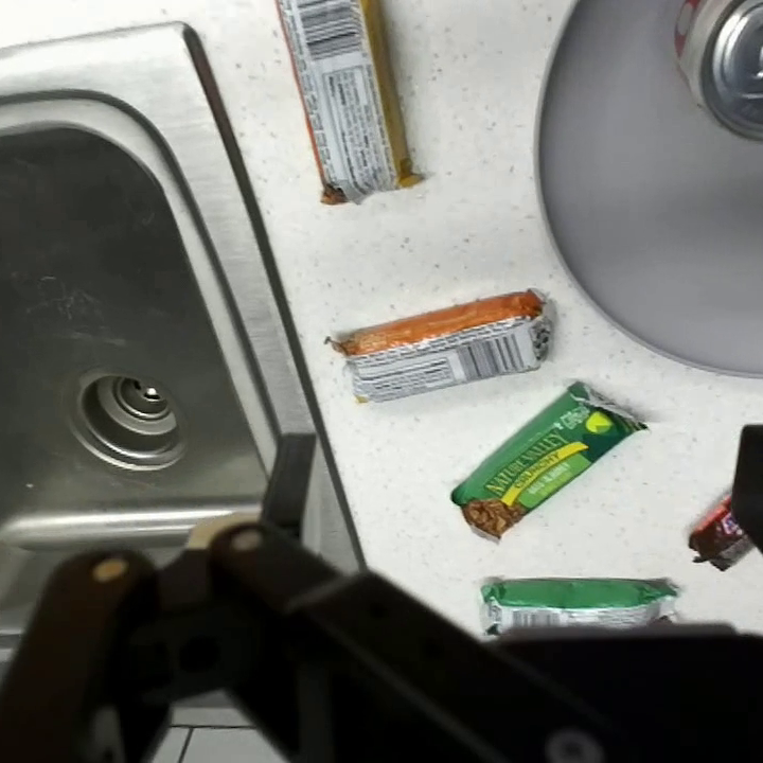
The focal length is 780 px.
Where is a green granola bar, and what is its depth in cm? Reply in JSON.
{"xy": [545, 461], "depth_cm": 45.8}
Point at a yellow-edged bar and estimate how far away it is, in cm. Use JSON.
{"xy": [345, 101], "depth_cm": 34.5}
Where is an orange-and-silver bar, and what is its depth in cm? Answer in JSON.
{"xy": [444, 348], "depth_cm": 40.8}
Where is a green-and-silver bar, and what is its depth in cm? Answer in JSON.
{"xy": [577, 603], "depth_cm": 53.3}
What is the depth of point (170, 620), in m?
0.112
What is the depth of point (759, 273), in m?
0.382
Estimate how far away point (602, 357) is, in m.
0.424
